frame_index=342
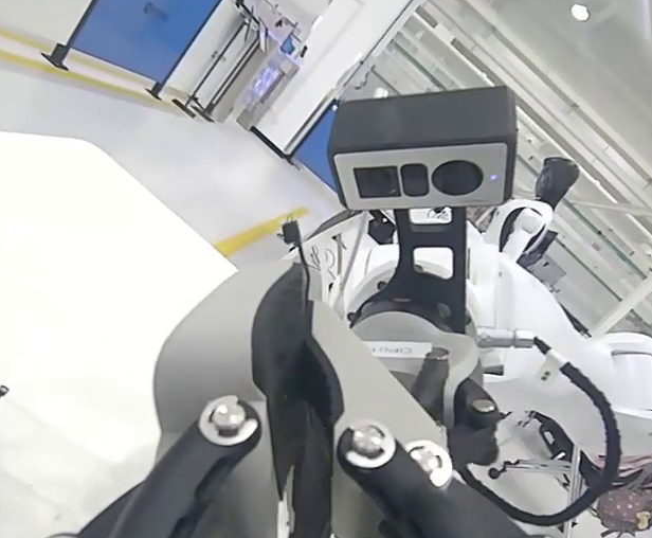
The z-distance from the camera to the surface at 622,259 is 512 centimeters.
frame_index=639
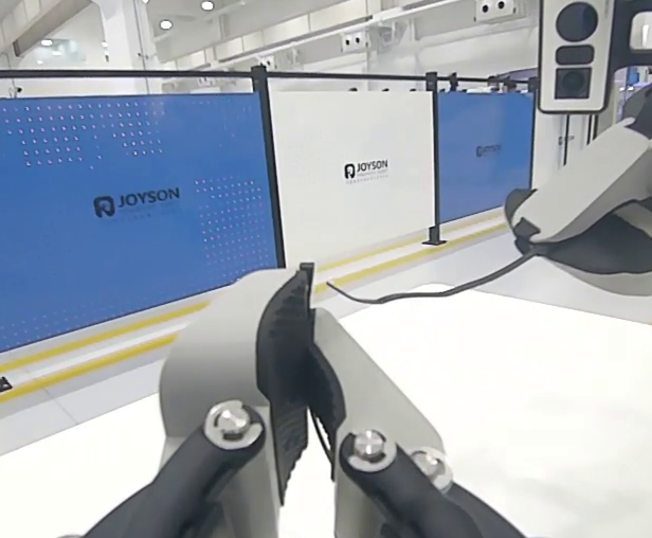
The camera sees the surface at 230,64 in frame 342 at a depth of 448 centimeters.
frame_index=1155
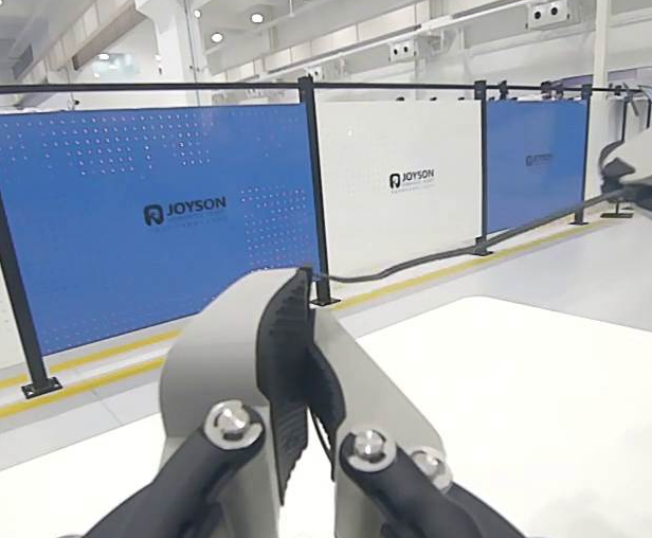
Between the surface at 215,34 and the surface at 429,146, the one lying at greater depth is the surface at 215,34.
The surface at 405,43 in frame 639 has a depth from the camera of 578 centimeters.
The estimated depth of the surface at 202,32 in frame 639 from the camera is 607 centimeters.
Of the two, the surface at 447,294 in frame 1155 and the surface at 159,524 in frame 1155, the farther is the surface at 447,294 in frame 1155.
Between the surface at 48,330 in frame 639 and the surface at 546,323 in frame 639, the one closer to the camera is the surface at 546,323 in frame 639.
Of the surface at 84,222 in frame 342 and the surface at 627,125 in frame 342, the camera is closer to the surface at 84,222 in frame 342.
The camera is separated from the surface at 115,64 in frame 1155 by 613 centimeters.
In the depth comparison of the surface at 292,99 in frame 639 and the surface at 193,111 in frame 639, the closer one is the surface at 193,111 in frame 639.
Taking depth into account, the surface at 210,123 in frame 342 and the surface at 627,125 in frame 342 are 395 centimeters apart.
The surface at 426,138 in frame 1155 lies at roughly 301 centimeters from the camera.
